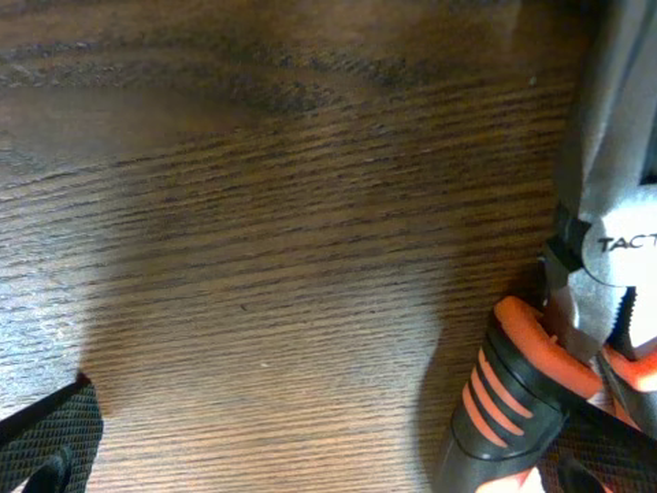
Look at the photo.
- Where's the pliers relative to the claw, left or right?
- Right
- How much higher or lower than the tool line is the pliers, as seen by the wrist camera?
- 5.8cm up
